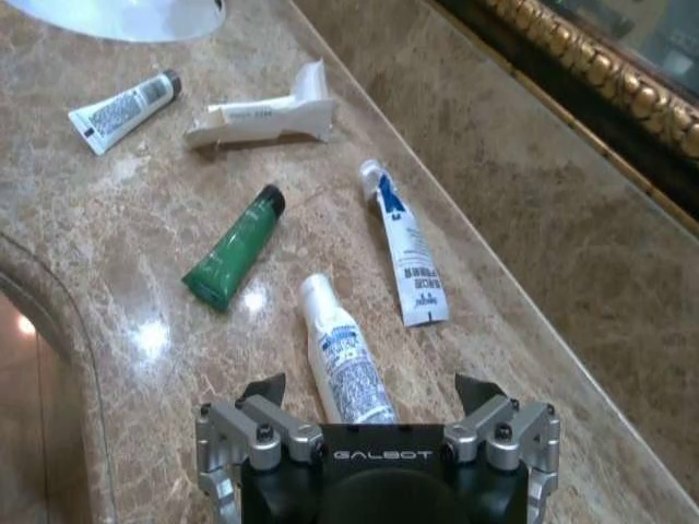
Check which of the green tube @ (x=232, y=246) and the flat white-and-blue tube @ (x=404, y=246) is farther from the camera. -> I think the flat white-and-blue tube.
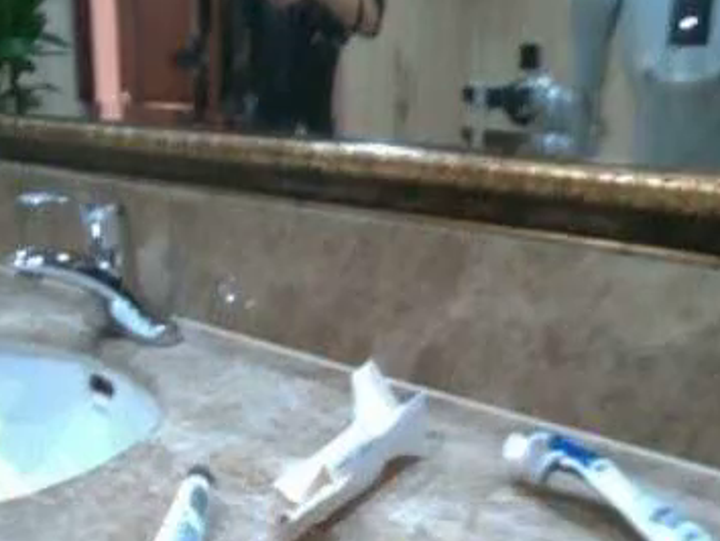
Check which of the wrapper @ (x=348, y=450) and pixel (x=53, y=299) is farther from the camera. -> I think pixel (x=53, y=299).
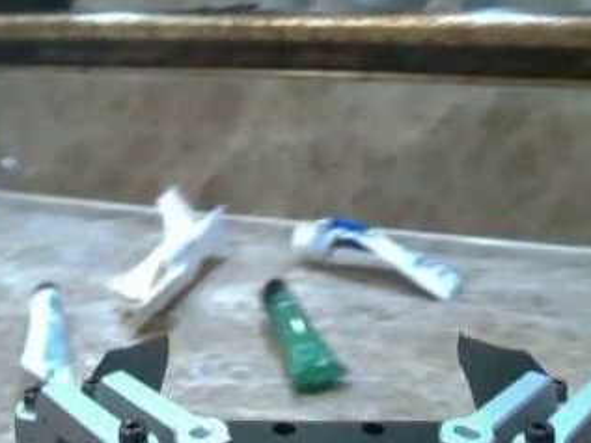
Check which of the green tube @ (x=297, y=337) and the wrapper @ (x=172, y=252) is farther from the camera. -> I think the wrapper.
